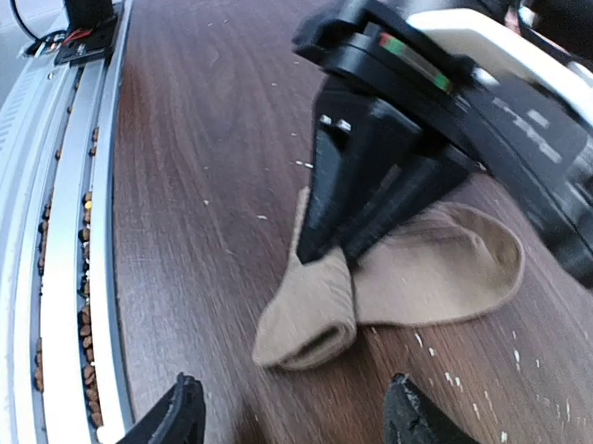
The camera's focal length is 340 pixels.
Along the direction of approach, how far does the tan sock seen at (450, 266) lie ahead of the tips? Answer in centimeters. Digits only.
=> 8
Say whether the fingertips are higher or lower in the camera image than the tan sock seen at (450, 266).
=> Lower
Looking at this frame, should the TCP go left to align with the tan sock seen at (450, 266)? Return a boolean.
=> False
